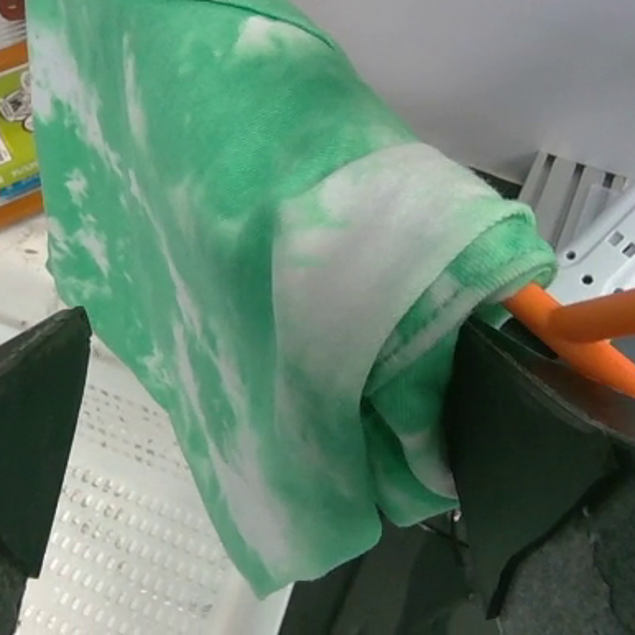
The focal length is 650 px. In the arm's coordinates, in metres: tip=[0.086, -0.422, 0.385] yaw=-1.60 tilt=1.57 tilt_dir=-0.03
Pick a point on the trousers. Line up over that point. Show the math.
Trousers: pixel (208, 175)
Where the gripper would land: (257, 323)
Gap right in the image: about -0.011 m
Gap up in the image: about 0.025 m
Image right, in the arm's axes = (cos(yaw), sin(yaw)) = (cos(-1.60), sin(-1.60)) = (-0.029, -1.000)
Image up, in the arm's axes = (-sin(yaw), cos(yaw)) = (1.000, -0.029)
Move = gap right * image right + gap up * image up = -0.011 * (-0.029, -1.000) + 0.025 * (1.000, -0.029) = (0.025, 0.010) m
New position = tip + move = (0.086, -0.422) + (0.025, 0.010) = (0.111, -0.412) m
Length of the move = sqrt(0.025^2 + 0.010^2) = 0.027 m
Lined up before moving (within 0.02 m)? 0.027 >= 0.02, so no
